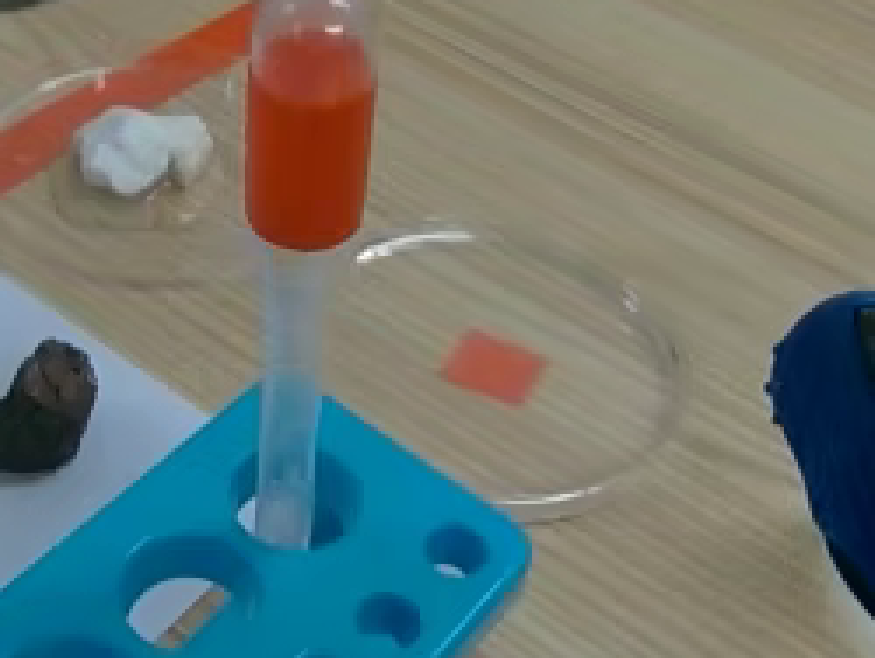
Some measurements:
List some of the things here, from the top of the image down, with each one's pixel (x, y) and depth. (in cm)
white cotton ball: [190, 145], 35.3 cm
white plastic object: [127, 152], 34.6 cm
white cotton ball: [120, 152], 34.6 cm
white plastic object: [295, 330], 15.8 cm
clear petri dish: [533, 376], 32.6 cm

